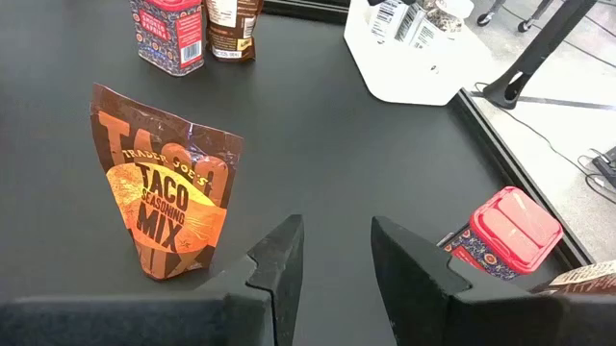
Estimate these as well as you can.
tool tip to the orange-brown sachet at (169,208) along axis: 6.5 cm
the orange-brown sachet at (169,208) left/right from fingers: left 9.1 cm
